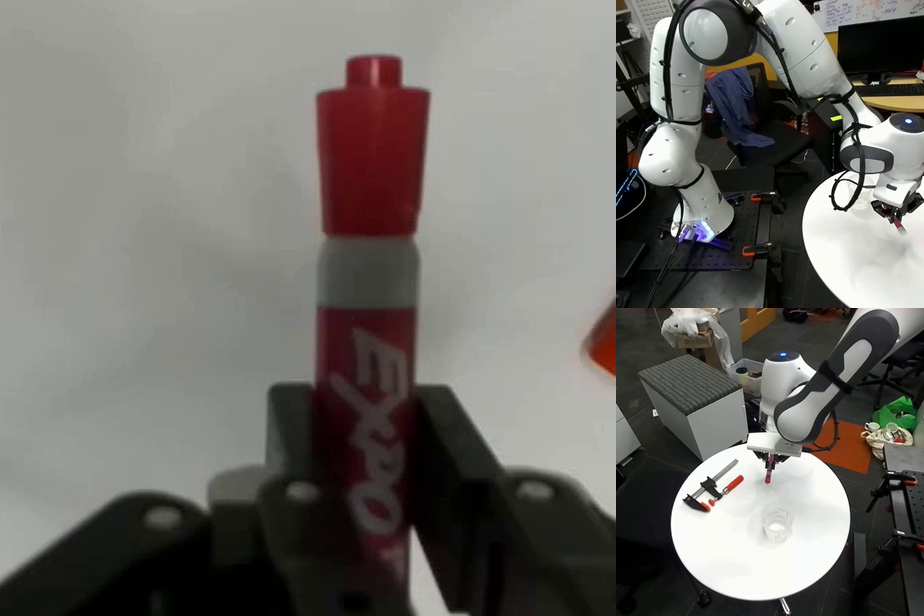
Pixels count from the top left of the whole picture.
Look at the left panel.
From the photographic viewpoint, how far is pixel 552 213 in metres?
0.306

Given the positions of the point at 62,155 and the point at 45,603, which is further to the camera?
the point at 62,155

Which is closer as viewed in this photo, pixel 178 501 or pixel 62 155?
pixel 178 501

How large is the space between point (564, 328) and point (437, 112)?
0.082m

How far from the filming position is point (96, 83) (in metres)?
0.261

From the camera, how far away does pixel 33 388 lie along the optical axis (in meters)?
0.282

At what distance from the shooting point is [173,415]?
0.969 feet

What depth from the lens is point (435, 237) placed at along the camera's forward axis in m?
0.298

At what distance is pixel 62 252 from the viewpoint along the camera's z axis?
272 millimetres

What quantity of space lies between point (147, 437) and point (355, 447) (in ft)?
0.490

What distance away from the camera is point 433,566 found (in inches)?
6.07

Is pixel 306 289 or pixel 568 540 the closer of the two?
pixel 568 540

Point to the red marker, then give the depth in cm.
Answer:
(372, 171), 15.6 cm

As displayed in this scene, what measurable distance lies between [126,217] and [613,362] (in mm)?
153

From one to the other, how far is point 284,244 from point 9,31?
96 millimetres

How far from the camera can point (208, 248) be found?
0.925 feet

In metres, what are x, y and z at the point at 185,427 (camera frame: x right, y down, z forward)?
(-0.038, 0.037, 0.297)

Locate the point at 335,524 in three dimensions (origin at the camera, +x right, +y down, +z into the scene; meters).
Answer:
(0.003, 0.027, 0.122)
